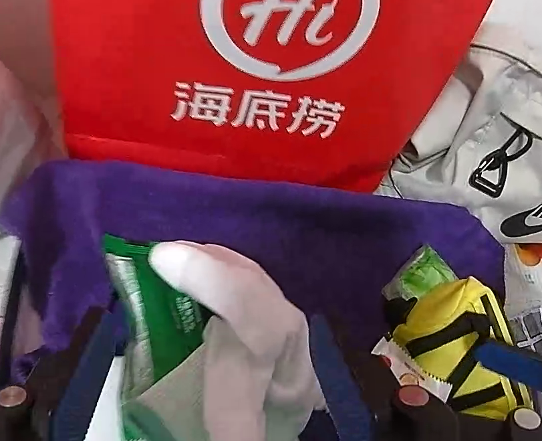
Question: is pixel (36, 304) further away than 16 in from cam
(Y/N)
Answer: N

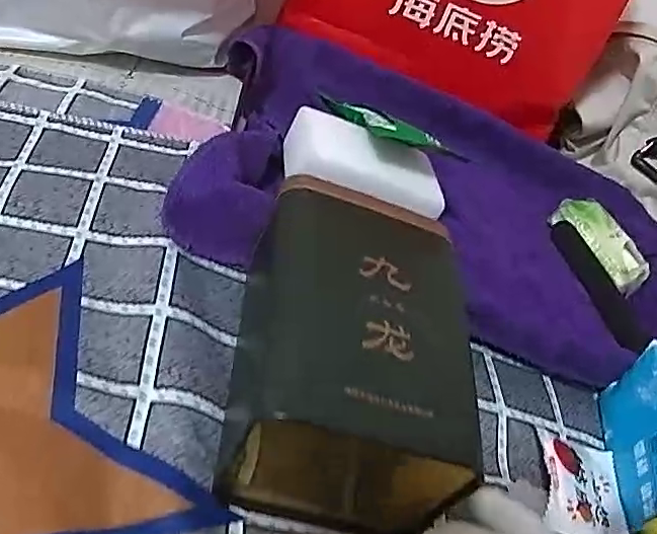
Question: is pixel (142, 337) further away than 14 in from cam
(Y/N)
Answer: N

